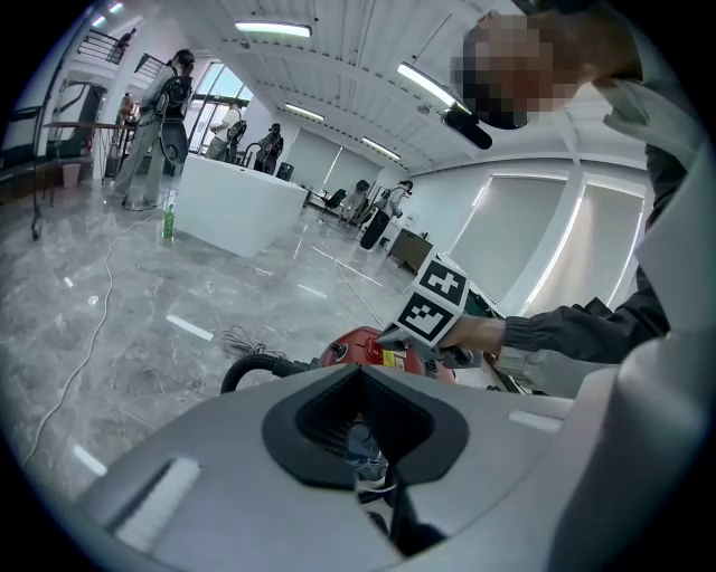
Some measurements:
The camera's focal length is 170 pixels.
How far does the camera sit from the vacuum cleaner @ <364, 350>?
0.32 m.
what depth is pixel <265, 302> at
0.87 m.
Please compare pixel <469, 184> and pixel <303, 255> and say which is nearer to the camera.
Pixel <303, 255>.
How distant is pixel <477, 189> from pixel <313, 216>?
3.77 m.
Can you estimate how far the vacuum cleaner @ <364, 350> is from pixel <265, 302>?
0.76 m.
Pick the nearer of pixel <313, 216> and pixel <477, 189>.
Pixel <477, 189>.
